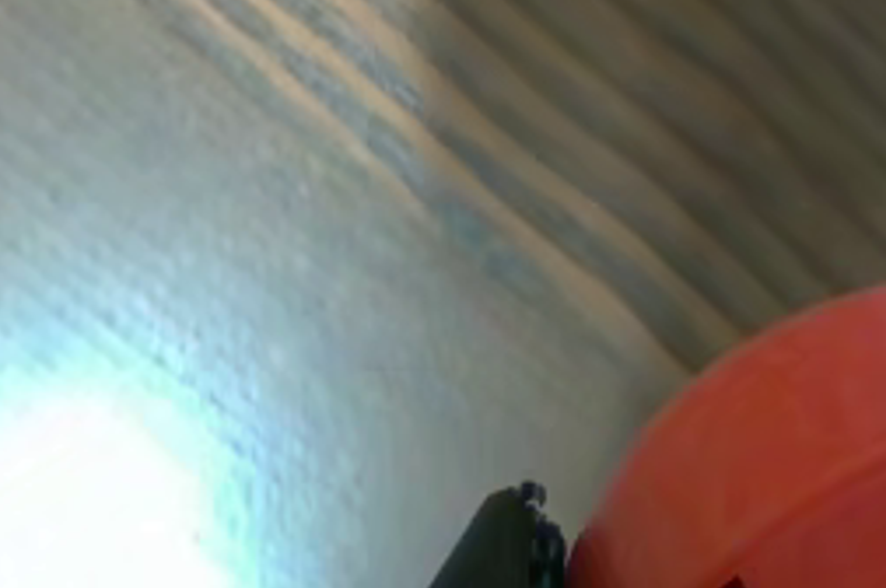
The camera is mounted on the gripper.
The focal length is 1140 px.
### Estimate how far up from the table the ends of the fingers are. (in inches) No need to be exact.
5 in.

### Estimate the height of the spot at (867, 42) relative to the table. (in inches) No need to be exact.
0 in.

